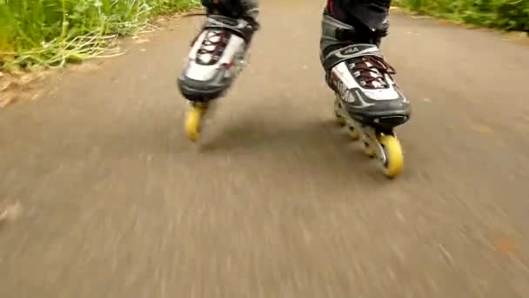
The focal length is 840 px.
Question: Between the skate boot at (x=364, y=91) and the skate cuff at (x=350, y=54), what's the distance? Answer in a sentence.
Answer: I'd say 0.12 m.

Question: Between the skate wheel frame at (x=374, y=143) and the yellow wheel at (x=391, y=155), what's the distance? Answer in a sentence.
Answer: I'd say 0.06 m.

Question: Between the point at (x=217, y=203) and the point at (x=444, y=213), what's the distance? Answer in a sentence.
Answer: I'd say 0.35 m.

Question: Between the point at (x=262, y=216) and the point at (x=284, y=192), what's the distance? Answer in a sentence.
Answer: I'd say 0.09 m.

